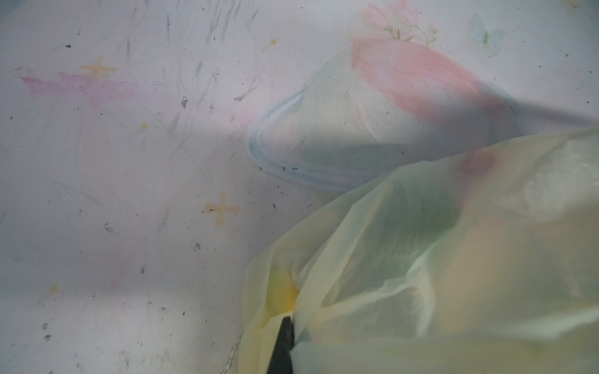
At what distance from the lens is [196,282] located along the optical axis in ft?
0.481

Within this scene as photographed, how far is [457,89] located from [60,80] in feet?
1.100

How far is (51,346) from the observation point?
0.422 ft

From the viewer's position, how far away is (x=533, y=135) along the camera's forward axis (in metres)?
0.217

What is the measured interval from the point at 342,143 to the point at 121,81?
176mm

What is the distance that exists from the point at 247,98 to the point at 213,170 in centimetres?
6.2

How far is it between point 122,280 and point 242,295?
0.079m

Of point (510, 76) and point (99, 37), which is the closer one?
point (99, 37)

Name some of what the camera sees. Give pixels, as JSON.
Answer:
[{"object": "film", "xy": [421, 259]}]

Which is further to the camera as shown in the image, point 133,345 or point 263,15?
point 263,15

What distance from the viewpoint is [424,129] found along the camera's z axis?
0.196 meters

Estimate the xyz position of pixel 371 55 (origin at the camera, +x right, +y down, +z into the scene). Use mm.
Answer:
(74, -128, 198)

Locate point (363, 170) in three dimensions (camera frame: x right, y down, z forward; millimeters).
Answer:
(60, -24, 179)

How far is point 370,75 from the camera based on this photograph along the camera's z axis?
19.5cm

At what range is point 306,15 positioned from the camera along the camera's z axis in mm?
193

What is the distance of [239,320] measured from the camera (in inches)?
5.81

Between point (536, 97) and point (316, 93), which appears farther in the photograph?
point (536, 97)

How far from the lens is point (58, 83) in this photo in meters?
0.150
